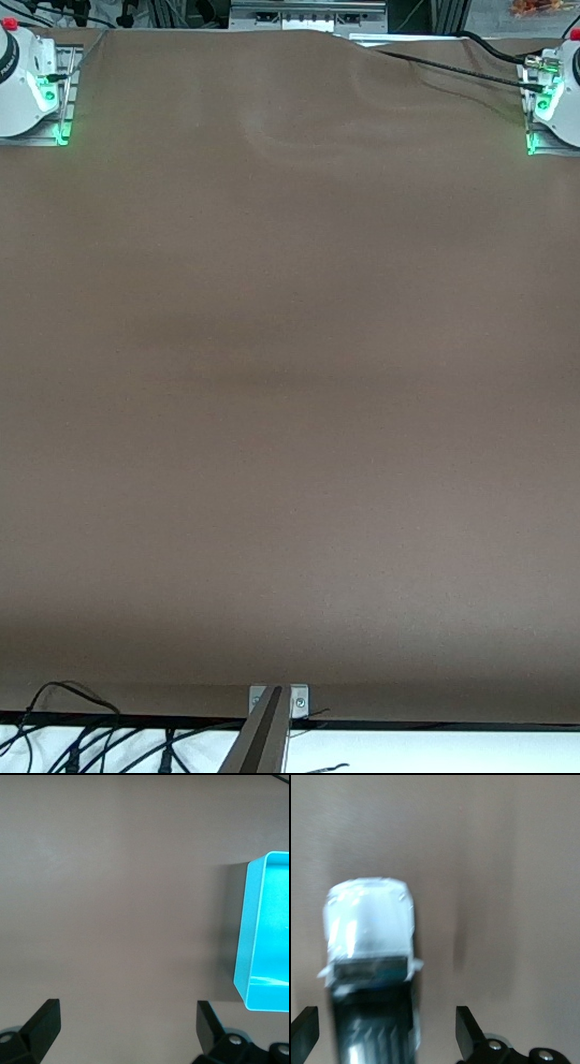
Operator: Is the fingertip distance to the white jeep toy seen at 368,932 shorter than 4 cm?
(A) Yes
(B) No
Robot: (B)
